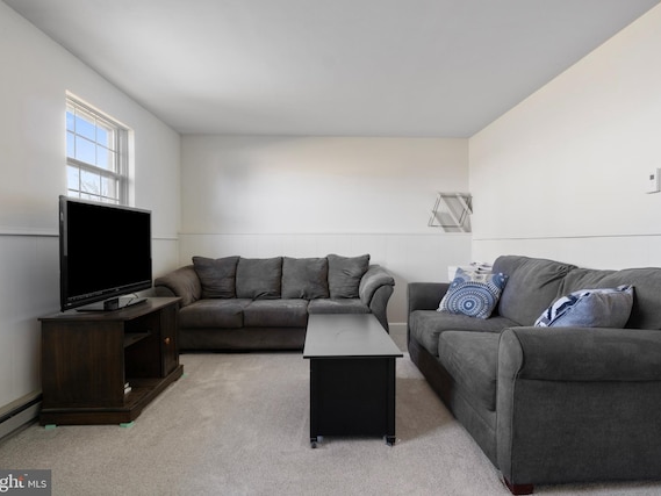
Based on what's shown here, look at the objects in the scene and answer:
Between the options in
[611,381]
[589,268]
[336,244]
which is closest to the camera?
[611,381]

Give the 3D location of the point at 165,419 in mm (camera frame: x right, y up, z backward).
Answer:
(-986, -1030, -2167)

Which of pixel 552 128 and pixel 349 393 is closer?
pixel 349 393

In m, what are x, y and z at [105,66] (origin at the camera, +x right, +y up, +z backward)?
(-1.69, 1.36, -2.74)

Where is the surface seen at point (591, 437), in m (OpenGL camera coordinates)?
(1.06, -0.77, -1.40)

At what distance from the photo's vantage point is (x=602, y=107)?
91.4 inches

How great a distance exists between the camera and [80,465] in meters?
1.74

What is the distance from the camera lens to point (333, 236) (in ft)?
14.5

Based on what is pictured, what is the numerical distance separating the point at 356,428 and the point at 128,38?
2751 millimetres

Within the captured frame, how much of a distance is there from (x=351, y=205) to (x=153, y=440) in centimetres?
321

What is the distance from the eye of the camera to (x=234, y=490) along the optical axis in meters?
1.53

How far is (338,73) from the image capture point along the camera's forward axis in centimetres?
277

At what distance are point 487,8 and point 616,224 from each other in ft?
5.09

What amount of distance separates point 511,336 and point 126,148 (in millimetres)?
3575

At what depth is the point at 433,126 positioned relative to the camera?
401 centimetres

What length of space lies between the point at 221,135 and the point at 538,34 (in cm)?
348

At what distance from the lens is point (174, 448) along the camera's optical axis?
186 cm

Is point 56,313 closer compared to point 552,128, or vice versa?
point 56,313

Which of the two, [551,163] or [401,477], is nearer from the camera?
[401,477]

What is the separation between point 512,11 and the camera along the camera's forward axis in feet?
6.49

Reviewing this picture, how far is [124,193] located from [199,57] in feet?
5.16

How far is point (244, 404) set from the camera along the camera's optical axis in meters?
2.35

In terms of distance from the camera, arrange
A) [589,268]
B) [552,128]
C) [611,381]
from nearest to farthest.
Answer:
[611,381] → [589,268] → [552,128]
